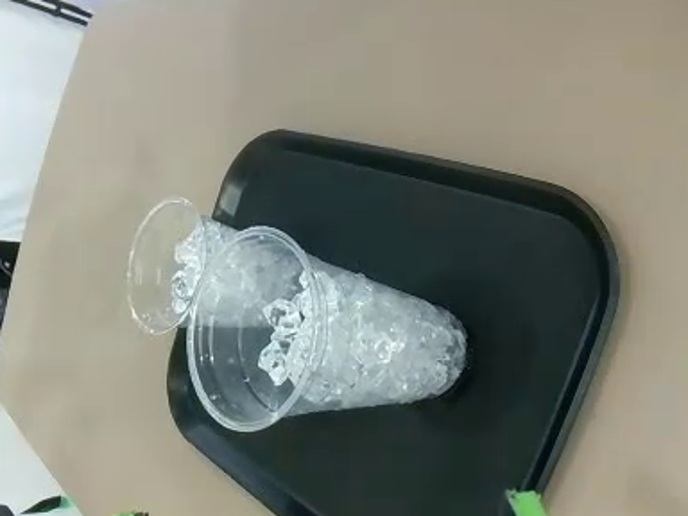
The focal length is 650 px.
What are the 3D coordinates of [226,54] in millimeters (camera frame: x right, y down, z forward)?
(-110, -199, 595)

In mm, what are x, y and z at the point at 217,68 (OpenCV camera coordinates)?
(-119, -186, 598)

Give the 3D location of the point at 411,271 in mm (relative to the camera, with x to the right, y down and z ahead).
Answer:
(43, 8, 412)

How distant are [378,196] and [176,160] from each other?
0.26m

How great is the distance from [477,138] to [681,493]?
0.24 meters

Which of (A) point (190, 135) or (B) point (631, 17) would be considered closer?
(B) point (631, 17)

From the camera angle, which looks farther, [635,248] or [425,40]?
[425,40]

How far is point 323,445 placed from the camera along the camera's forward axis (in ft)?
1.41

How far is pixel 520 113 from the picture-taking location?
15.09 inches

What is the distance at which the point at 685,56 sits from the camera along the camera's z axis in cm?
31.8

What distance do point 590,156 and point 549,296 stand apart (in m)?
0.08

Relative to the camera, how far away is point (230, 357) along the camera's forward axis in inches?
12.06

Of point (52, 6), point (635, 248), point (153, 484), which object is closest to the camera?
point (635, 248)

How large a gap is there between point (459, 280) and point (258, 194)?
205 mm

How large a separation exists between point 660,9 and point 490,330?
22.0cm

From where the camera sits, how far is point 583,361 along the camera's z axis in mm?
327

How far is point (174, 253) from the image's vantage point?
44.1cm

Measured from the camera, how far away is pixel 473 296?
380 mm

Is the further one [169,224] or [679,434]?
[169,224]

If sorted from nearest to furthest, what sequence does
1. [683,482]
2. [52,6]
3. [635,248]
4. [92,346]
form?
[683,482] → [635,248] → [92,346] → [52,6]

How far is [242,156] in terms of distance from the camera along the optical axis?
52.4cm

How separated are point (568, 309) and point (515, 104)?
0.13 metres

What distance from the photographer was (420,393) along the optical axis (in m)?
0.35
